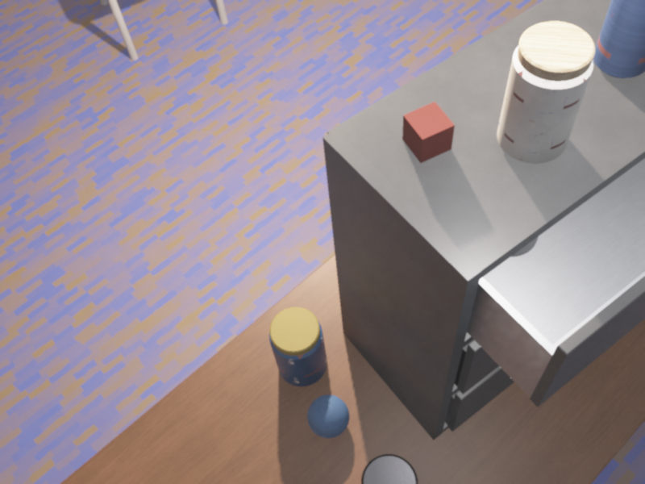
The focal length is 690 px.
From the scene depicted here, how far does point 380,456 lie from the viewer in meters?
1.05

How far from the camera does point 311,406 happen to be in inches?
42.62

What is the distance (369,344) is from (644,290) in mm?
505

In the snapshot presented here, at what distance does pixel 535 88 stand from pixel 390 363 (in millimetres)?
535

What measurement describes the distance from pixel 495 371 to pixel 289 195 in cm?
137.4

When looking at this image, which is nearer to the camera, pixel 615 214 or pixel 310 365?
pixel 615 214

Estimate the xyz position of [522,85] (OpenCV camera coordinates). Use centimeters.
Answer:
(18.9, -14.7, 65.4)

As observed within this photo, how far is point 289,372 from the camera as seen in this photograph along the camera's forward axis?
43.52 inches

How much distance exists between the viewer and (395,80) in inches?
98.83

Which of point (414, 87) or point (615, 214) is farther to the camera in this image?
point (615, 214)

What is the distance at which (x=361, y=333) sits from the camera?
1.10m

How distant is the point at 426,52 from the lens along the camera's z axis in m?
2.58

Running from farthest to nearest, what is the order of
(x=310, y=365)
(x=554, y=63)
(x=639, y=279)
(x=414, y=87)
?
(x=310, y=365), (x=414, y=87), (x=639, y=279), (x=554, y=63)

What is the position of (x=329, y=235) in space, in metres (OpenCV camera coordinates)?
(0.021, -0.019, 2.168)

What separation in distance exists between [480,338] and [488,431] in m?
0.37

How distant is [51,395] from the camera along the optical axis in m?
1.95

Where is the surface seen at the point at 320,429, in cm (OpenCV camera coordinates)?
(-0.3, 28.8, 106.6)

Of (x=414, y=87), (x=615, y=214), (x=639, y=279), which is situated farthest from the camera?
(x=615, y=214)

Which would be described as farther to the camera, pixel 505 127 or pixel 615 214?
pixel 615 214

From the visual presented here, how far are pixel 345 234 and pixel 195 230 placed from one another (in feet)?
4.56

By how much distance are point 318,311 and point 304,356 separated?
183mm

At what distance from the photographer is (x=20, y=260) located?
2.20m

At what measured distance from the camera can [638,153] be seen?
73.2 cm
